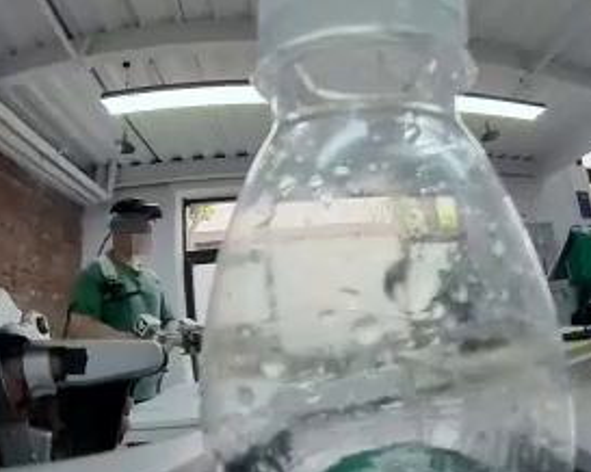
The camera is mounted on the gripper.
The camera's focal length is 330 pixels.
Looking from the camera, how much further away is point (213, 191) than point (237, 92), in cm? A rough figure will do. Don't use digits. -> One hundred sixty-seven centimetres
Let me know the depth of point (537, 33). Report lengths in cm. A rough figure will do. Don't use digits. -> One hundred seventy-four centimetres
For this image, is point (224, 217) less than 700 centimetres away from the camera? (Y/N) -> Y
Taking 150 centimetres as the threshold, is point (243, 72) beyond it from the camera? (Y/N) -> Y
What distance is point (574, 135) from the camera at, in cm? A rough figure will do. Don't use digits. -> Two hundred eighty-four centimetres
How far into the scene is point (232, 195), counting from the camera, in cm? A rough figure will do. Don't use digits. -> Three hundred eighty-five centimetres
